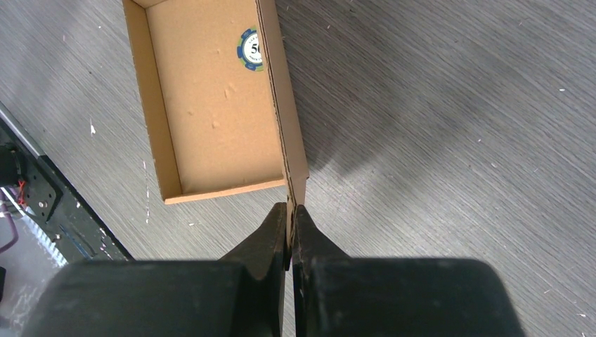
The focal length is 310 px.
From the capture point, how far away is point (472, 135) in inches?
9.10

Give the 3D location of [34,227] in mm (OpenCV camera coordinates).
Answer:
(-421, 90, 486)

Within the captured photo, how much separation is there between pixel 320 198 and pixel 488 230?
139 mm

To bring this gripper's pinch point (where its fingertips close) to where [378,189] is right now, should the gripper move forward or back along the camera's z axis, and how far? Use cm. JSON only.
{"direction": "forward", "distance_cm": 11.7}

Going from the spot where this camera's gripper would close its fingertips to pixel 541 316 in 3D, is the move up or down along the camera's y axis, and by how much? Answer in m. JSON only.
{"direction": "down", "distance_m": 0.095}

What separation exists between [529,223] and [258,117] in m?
0.232

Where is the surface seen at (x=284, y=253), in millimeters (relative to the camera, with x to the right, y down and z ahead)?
(-3, 24, 91)

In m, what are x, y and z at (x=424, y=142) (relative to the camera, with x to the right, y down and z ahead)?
(0.105, -0.024, 0.246)

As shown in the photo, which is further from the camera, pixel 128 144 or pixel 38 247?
pixel 38 247

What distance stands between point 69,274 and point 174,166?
27.6 centimetres

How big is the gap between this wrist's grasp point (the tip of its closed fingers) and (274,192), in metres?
0.159

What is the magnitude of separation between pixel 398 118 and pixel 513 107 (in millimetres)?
80

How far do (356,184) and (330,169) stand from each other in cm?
2.7

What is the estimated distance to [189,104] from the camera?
0.288 metres

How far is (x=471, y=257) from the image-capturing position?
0.246 meters

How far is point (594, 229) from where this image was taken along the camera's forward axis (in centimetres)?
21.2

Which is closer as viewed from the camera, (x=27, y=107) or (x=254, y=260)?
(x=254, y=260)

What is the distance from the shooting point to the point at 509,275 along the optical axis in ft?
0.781

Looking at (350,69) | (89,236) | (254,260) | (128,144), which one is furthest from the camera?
(89,236)

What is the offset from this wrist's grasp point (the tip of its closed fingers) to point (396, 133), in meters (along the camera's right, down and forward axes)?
(0.088, -0.051, 0.103)

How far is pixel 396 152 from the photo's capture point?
25.5 centimetres

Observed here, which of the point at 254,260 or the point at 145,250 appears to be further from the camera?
the point at 145,250

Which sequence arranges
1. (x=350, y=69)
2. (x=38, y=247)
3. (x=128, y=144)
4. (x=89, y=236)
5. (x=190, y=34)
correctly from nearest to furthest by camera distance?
(x=350, y=69), (x=190, y=34), (x=128, y=144), (x=89, y=236), (x=38, y=247)

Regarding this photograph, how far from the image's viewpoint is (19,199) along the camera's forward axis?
0.480 m

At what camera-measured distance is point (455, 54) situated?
0.226 meters

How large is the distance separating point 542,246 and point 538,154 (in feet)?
0.228

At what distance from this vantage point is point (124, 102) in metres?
0.367
